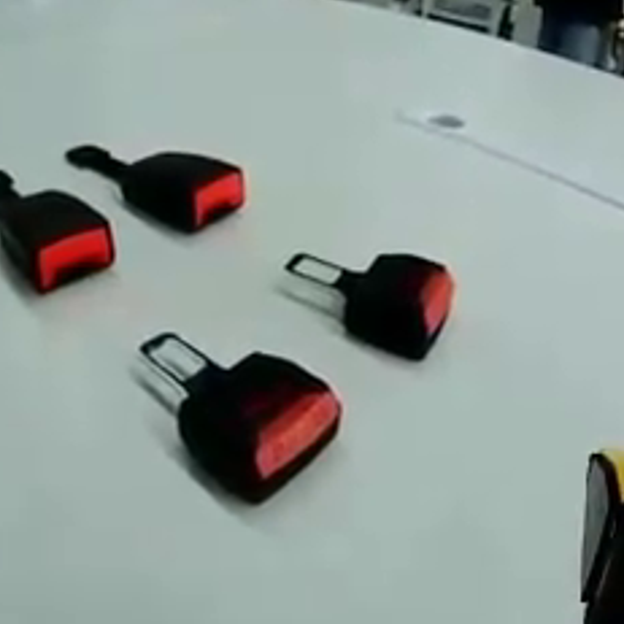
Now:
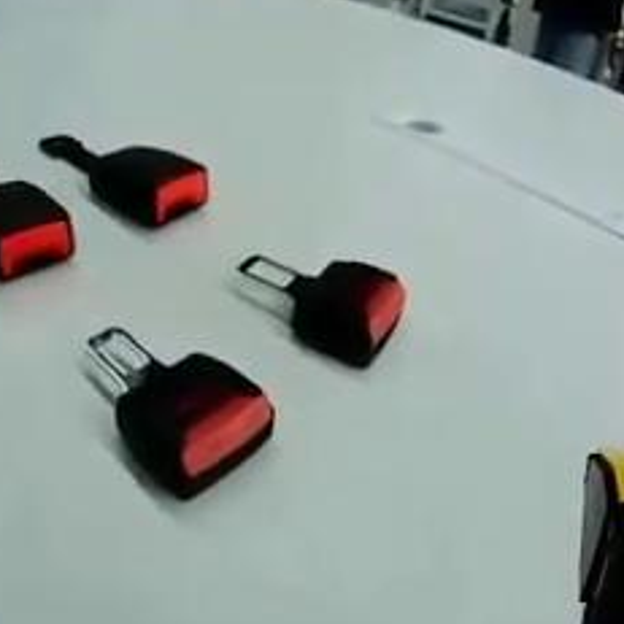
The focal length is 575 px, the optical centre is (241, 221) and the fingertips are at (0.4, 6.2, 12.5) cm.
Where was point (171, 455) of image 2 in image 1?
[243, 458]
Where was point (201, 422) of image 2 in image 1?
[271, 423]
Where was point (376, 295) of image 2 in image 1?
[427, 286]
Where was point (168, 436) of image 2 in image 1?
[238, 439]
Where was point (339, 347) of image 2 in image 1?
[394, 340]
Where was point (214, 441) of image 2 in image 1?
[284, 441]
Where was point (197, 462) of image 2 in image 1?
[268, 463]
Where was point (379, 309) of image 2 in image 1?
[431, 300]
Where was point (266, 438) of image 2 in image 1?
[332, 436]
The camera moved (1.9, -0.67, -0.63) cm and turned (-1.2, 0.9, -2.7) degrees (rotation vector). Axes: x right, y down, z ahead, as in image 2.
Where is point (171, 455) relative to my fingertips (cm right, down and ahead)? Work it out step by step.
In image 1: (243, 458)
Lens distortion: too large to triangulate
Depth by eye ≈ 19.9 cm
Right of the camera ≈ -2.6 cm
Down from the camera ≈ 8.7 cm
From the fingertips = (right, down, depth) - fingertips = (-2.6, 8.7, 19.9) - (0.4, 6.2, 12.5) = (-3.0, 2.5, 7.4) cm
Between the fingers? no
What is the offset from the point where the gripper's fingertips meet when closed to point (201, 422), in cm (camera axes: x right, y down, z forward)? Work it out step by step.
In image 1: (271, 423)
Lens distortion: small
Corrected for the turn = (271, 423) rotated by (1.2, -0.9, 2.7) degrees = (253, 410)
Shift in x = 253 - 201 = 52 px
Pixels from centre = 253 - 241 = 12 px
Depth = (focal length · move right - pixels from centre · move ahead) / shift = (575 · 1.9 - 12 · (-0.63)) / 52 = (1092.5 - (-7.56)) / 52 = 1100.06 / 52 = 21.2 cm
Right of the camera ≈ -1.5 cm
Down from the camera ≈ 7.8 cm
From the fingertips = (right, down, depth) - fingertips = (-1.5, 7.8, 21.2) - (0.4, 6.2, 12.5) = (-1.9, 1.6, 8.7) cm
Between the fingers? no
